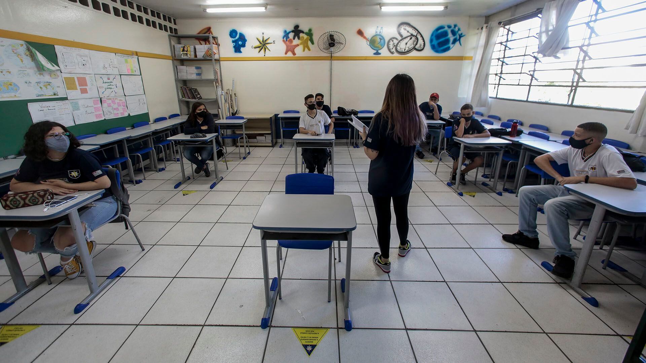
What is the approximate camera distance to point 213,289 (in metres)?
2.14

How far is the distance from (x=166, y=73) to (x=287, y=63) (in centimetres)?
283

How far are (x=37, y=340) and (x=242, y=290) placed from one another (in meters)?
1.24

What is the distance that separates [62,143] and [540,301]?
3.77 m

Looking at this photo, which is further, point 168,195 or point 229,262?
point 168,195

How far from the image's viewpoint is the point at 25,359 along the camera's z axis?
1596 mm

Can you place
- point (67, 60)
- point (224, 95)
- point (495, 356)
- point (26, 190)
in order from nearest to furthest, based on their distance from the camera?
point (495, 356), point (26, 190), point (67, 60), point (224, 95)

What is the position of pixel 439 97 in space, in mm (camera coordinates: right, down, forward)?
(3078, -2205, 7219)

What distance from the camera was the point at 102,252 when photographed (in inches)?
103

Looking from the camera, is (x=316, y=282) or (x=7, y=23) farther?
(x=7, y=23)

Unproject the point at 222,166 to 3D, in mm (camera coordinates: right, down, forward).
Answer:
(-1986, -300, 5441)

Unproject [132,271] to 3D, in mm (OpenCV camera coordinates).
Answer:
(-1628, 774, 2346)

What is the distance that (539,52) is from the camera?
4695 mm

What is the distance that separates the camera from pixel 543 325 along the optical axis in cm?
181

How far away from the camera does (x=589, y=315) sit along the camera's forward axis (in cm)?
189

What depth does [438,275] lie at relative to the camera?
7.52 ft

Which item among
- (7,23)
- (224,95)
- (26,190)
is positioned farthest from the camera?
(224,95)

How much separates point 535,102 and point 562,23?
1.27 m

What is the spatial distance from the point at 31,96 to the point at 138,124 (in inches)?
70.7

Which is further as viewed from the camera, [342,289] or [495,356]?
[342,289]

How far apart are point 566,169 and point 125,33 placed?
277 inches

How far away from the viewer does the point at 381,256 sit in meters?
2.39

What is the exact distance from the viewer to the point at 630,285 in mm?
2176
